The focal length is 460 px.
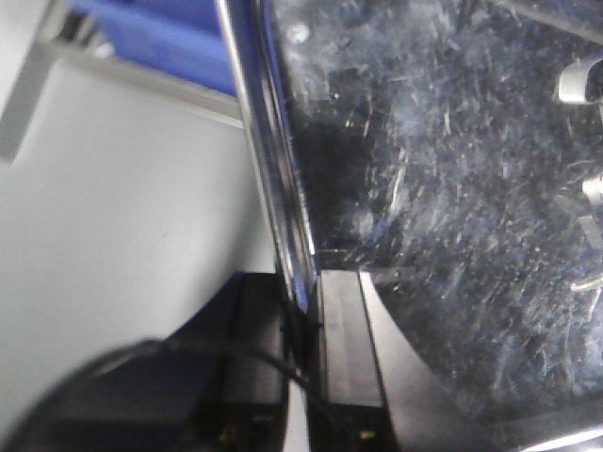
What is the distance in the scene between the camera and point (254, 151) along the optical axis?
117 mm

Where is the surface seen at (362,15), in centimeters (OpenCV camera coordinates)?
(2.3, -6.1, 15.0)

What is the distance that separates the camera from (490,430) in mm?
156

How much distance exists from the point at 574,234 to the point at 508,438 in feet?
0.248

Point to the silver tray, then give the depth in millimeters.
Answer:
(452, 189), 162 millimeters

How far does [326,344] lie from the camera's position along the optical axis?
8.7 cm

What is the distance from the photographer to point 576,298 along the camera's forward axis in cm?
17.0

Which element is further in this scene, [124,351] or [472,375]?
[472,375]

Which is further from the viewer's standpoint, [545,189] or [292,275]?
[545,189]

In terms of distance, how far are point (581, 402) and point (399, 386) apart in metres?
0.133

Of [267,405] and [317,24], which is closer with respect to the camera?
[267,405]

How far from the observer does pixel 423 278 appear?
0.160m

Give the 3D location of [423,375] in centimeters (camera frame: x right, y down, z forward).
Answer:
(2.2, 2.9, 7.9)

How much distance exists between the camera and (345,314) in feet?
0.316

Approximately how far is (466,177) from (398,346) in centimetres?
9.3

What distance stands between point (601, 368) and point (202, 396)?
0.552 ft

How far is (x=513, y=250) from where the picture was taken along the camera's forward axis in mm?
167

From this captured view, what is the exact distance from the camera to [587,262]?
17.1cm
